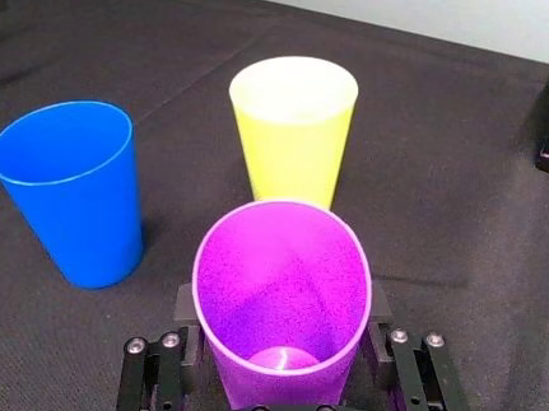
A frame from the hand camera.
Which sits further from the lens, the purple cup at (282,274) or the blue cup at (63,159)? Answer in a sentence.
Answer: The blue cup sits farther back.
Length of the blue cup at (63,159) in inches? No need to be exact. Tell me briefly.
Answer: Somewhere around 4 inches.
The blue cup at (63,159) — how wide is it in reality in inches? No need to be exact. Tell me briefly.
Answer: Close to 2 inches.
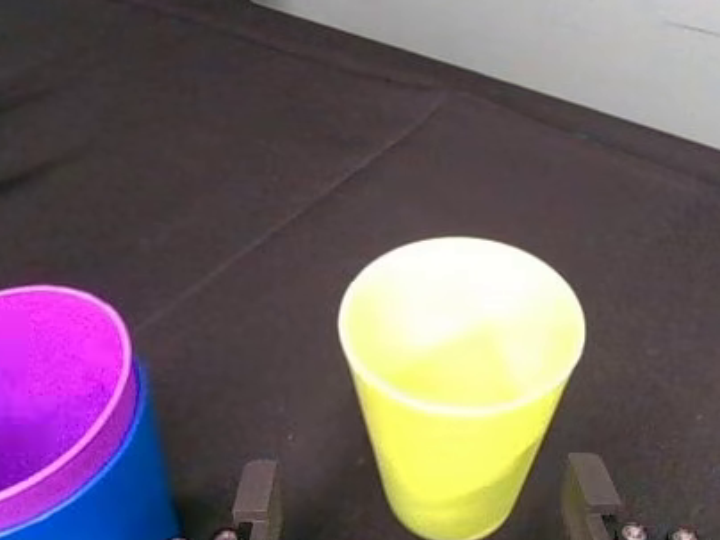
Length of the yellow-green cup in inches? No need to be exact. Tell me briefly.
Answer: Somewhere around 3 inches.
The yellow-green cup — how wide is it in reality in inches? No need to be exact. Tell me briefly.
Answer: Close to 2 inches.
